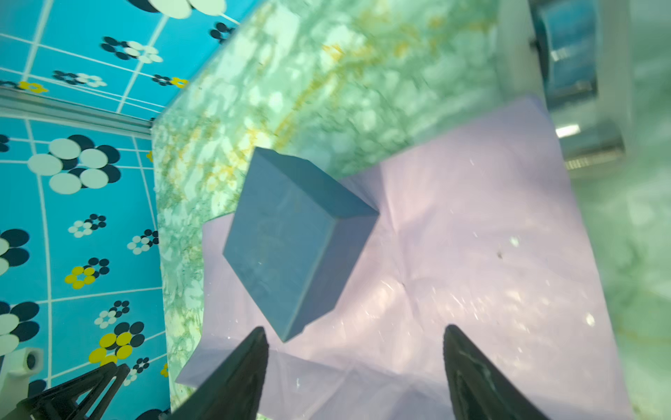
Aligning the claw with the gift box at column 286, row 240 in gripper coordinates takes 0.06 m to the left and 0.04 m down.
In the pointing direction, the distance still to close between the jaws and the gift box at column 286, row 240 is 0.12 m.
